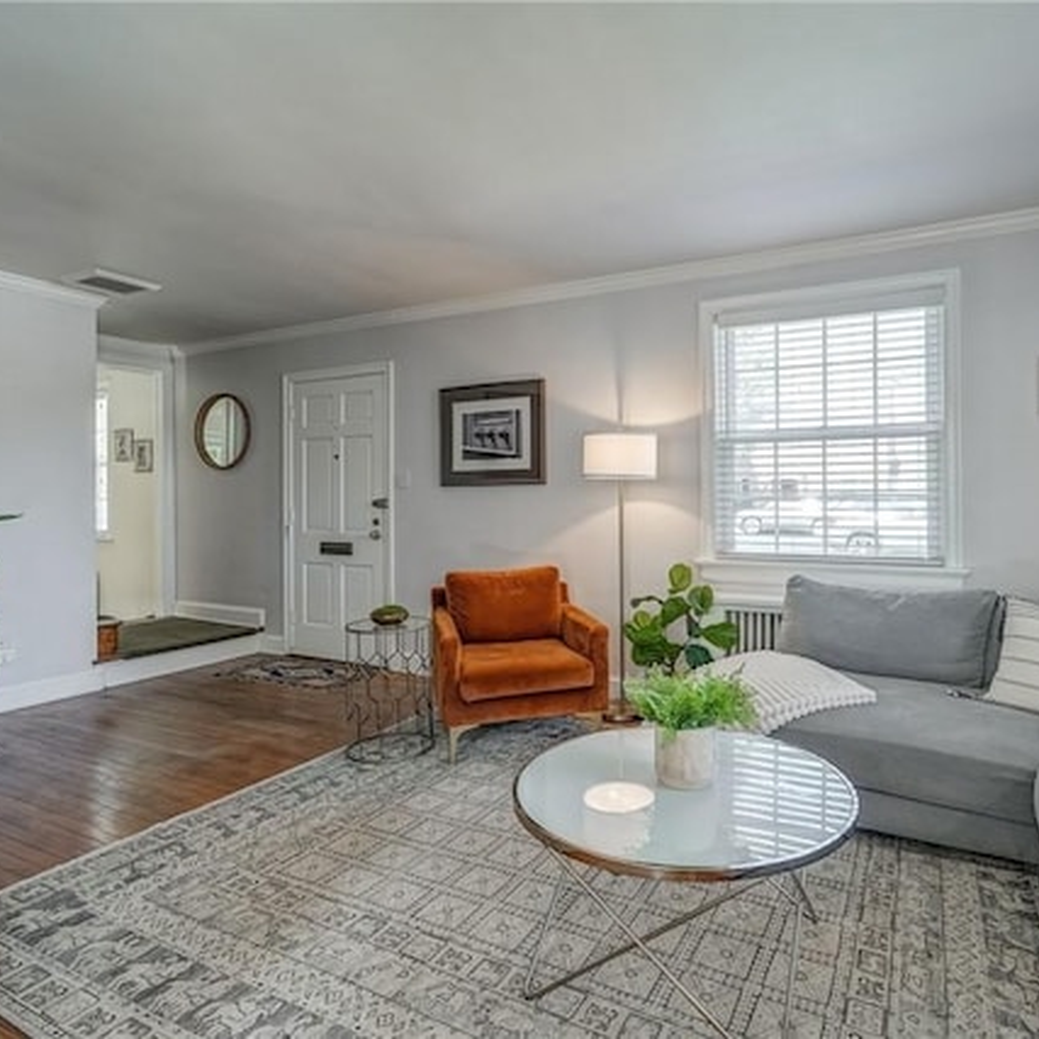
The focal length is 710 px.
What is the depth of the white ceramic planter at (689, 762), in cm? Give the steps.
Edges: (654, 758), (716, 758)
True span ≈ 15.4 cm
Span in pixels = 716 - 654 = 62 px
Depth = focal length * true span / span in pixels = 710 * 15.4 / 62 = 176.4 cm
